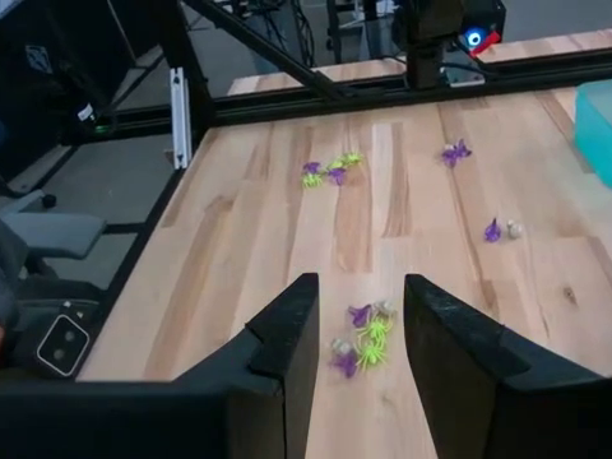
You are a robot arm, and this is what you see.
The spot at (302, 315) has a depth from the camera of 7.9 centimeters.
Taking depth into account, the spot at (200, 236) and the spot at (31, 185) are 243.7 centimeters apart.
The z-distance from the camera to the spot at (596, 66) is 56.9 centimeters.
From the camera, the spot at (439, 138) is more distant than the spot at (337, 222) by 7.8 centimeters.
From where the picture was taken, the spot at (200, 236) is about 50.3 centimeters away.
